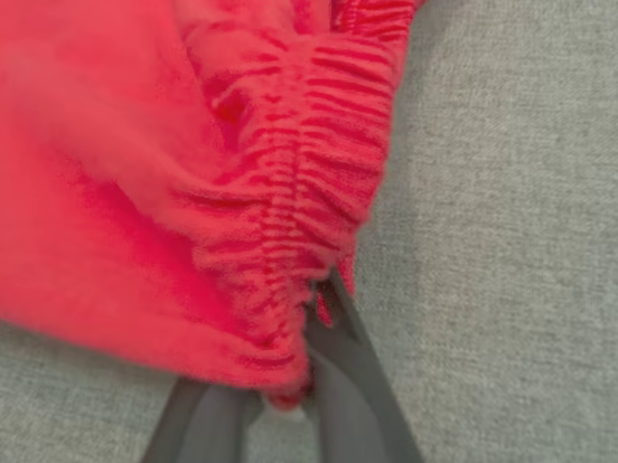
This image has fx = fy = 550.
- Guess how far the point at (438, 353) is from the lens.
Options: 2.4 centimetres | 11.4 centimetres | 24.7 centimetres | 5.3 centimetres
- 11.4 centimetres
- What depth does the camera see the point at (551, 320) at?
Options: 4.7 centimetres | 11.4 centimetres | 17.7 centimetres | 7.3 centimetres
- 11.4 centimetres
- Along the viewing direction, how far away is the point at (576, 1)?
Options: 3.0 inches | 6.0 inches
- 6.0 inches
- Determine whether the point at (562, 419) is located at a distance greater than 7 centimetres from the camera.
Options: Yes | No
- Yes
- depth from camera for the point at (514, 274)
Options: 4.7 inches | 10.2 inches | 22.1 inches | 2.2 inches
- 4.7 inches
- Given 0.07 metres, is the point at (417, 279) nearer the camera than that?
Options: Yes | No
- No
